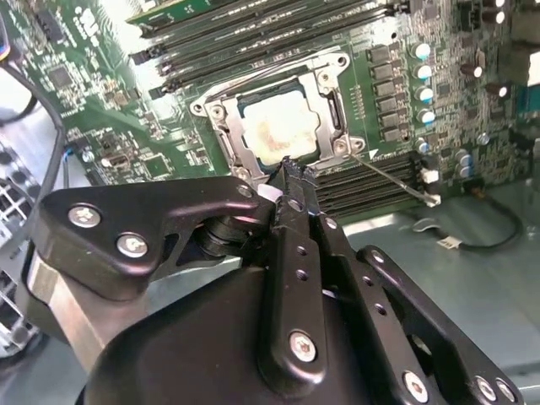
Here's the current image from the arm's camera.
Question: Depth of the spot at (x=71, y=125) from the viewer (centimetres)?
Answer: 22.2 centimetres

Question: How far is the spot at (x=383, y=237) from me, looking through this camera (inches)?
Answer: 9.6 inches

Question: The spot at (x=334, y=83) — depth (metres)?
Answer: 0.202 metres

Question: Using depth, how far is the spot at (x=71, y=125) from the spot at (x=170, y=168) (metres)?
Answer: 0.070 metres

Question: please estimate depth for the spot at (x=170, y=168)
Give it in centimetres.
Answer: 23.8 centimetres

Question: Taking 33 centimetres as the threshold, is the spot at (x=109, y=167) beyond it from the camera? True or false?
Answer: False

